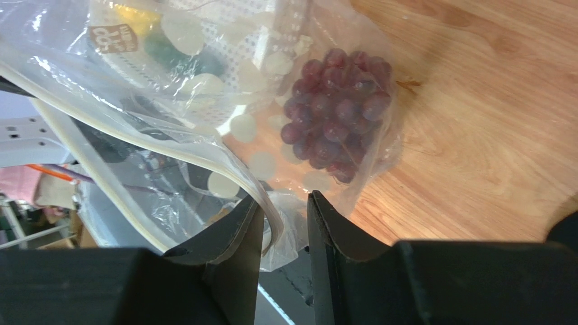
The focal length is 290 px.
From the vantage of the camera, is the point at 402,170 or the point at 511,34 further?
the point at 402,170

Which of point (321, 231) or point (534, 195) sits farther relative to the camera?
point (534, 195)

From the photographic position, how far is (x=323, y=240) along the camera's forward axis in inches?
3.31

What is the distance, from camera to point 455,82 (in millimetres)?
251

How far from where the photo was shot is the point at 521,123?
0.229 meters

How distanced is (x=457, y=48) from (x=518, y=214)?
0.149 metres

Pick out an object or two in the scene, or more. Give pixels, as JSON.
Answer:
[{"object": "zipper strip", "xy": [209, 162]}, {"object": "grapes", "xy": [336, 112]}]

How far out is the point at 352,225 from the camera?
0.095 meters

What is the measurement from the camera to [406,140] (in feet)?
0.936

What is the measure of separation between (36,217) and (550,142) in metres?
5.108

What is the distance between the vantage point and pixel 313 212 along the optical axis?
0.112 meters

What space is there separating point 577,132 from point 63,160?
22.11 inches

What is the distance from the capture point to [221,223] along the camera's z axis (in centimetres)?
9.9

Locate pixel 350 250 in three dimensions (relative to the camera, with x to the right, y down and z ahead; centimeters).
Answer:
(1.6, 2.2, 7.3)

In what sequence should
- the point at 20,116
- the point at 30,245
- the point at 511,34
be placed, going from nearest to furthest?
the point at 511,34 → the point at 20,116 → the point at 30,245

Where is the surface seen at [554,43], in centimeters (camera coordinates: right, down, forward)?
(19.5, -8.6, 20.9)

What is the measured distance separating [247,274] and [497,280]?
0.070 meters

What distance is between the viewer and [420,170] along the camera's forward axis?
283 millimetres
